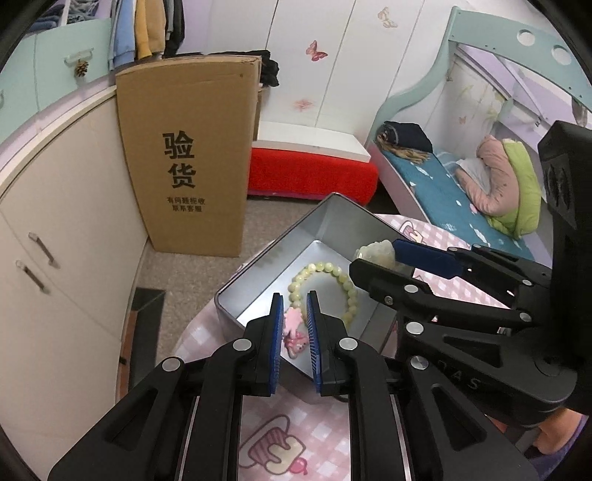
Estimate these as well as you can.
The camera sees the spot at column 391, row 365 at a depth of three inches.
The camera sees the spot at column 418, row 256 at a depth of six inches.
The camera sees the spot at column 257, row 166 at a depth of forty-three inches.
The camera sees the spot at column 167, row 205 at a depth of thirty-one inches.
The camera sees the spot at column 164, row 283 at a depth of thirty-five inches.
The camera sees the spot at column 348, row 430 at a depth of five inches.
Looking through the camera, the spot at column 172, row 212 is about thirty-two inches away.
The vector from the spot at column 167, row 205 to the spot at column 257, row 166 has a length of twenty inches.
